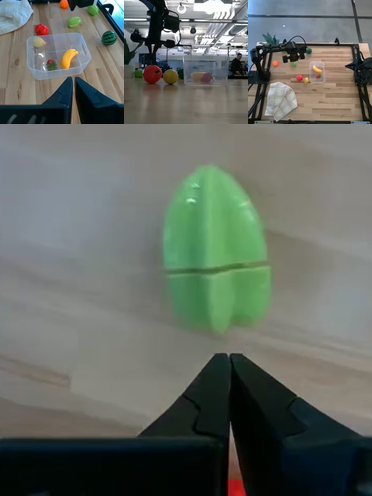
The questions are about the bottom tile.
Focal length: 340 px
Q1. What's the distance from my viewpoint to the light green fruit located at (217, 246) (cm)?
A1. 15.0 centimetres.

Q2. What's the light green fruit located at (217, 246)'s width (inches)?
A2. 1.9 inches.

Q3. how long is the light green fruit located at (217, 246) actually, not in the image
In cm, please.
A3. 7.5 centimetres.

